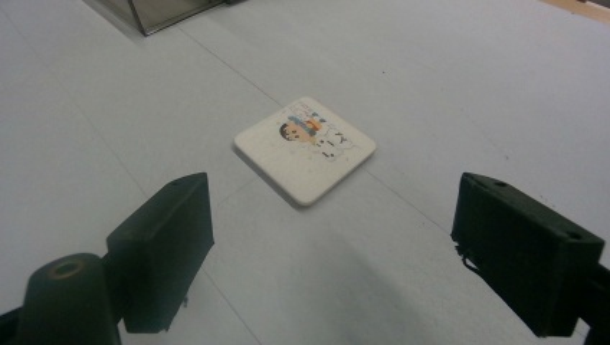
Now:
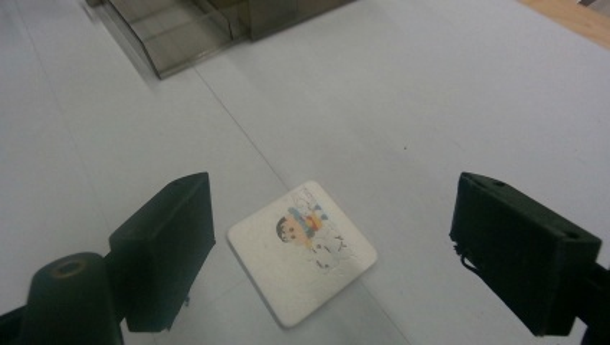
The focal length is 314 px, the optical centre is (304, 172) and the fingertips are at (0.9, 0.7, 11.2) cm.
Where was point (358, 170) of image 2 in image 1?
[346, 89]
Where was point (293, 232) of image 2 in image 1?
[296, 133]
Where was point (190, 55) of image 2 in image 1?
[170, 16]
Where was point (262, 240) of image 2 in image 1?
[268, 141]
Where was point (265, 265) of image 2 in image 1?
[274, 159]
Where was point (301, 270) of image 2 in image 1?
[309, 160]
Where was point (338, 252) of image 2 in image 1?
[340, 144]
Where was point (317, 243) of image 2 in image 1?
[320, 139]
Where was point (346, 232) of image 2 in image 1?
[344, 129]
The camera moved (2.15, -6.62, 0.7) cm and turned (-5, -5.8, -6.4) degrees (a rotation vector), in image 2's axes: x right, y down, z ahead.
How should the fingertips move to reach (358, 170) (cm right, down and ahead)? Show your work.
Same point in image 1: (346, 89)
Lens distortion: small
Without the rotation = (346, 89) rotated by (5, 5.8, 6.4) degrees = (392, 64)
Shift in y = 64 - 170 = -106 px
Pixels from centre = 64 - 172 = -108 px
Depth = (focal length × move down - pixels from centre × move ahead) / shift = (314 × (-6.62) - (-108) × 0.7) / (-106) = (-2078.68 - (-75.6)) / (-106) = -2003.08 / (-106) = 18.9 cm
Right of the camera = (x - centre x) × depth / focal length = (358 - 304) × 18.9 / 314 = 3.3 cm
Down from the camera = (y - centre y) × depth / focal length = (170 - 172) × 18.9 / 314 = -0.1 cm
Offset = (right, down, depth) - fingertips = (3.3, -0.1, 18.9) - (0.9, 0.7, 11.2) = (2.4, -0.8, 7.7) cm
Is that point where the fingertips would close? no
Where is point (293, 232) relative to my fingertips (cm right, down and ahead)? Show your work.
Same point in image 1: (296, 133)
Lens distortion: small
Without the rotation = (296, 133) rotated by (5, 5.8, 6.4) degrees = (334, 106)
Shift in y = 106 - 232 = -126 px
Pixels from centre = 106 - 172 = -66 px
Depth = (focal length × move down - pixels from centre × move ahead) / shift = (314 × (-6.62) - (-66) × 0.7) / (-126) = (-2078.68 - (-46.2)) / (-126) = -2032.48 / (-126) = 16.1 cm
Right of the camera = (x - centre x) × depth / focal length = (293 - 304) × 16.1 / 314 = -0.6 cm
Down from the camera = (y - centre y) × depth / focal length = (232 - 172) × 16.1 / 314 = 3.1 cm
Offset = (right, down, depth) - fingertips = (-0.6, 3.1, 16.1) - (0.9, 0.7, 11.2) = (-1.5, 2.4, 4.9) cm
Is that point where the fingertips would close? no
